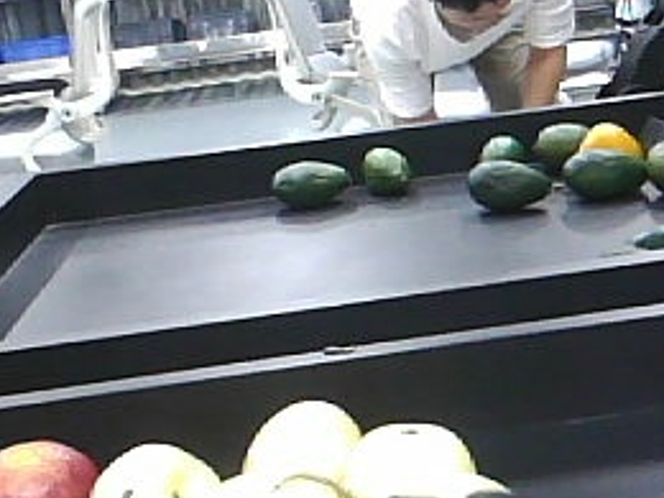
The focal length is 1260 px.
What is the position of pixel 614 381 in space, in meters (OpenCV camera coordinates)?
(0.195, 0.093, 0.861)

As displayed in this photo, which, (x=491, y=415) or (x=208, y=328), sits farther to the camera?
(x=208, y=328)

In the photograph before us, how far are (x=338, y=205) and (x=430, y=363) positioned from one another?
718mm

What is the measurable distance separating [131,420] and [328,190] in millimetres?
727

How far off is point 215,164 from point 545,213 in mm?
474

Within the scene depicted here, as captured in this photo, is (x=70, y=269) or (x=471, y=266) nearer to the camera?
(x=471, y=266)

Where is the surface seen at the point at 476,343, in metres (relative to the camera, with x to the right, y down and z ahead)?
(0.098, 0.065, 0.851)

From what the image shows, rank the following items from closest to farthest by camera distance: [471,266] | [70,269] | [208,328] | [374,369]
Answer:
[374,369] < [208,328] < [471,266] < [70,269]

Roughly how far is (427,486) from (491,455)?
16.9cm

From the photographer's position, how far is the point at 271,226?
59.27 inches

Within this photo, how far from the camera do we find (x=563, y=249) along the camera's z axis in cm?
125.8

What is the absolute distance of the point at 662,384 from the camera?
862mm

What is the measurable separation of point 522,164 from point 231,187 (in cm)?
38.1

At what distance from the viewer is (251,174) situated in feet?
5.431

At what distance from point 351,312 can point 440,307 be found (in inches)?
2.68

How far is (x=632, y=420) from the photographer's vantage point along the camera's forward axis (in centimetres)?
85.2

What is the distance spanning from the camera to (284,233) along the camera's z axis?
57.90 inches

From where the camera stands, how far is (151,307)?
1.257 meters

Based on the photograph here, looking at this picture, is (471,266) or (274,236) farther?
(274,236)

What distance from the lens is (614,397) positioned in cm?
86.4

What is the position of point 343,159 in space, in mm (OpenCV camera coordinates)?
(15, -115, 1640)

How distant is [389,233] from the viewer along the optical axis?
141.0 centimetres

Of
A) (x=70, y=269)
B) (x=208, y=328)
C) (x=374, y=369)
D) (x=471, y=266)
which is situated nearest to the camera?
(x=374, y=369)
